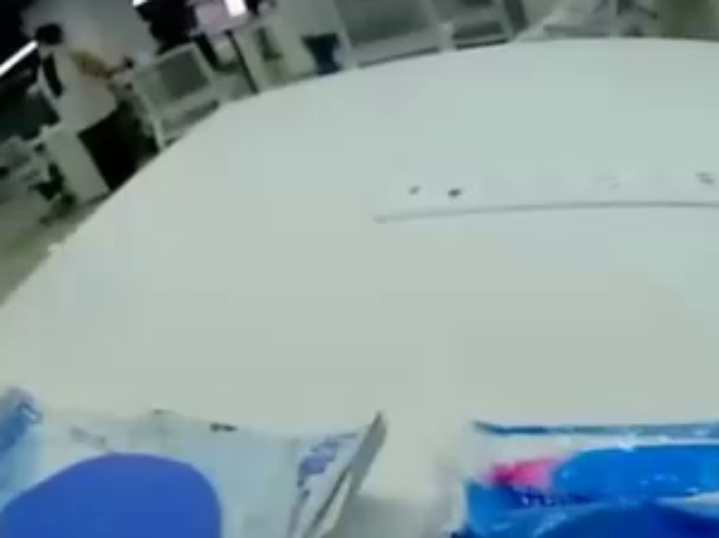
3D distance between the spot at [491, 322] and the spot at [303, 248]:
16.4 centimeters
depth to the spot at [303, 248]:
36.8 centimeters
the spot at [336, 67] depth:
251.2 centimeters
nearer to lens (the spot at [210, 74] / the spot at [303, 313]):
the spot at [303, 313]
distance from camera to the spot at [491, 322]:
25.0 centimeters
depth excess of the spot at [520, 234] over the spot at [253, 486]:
15.9 centimeters
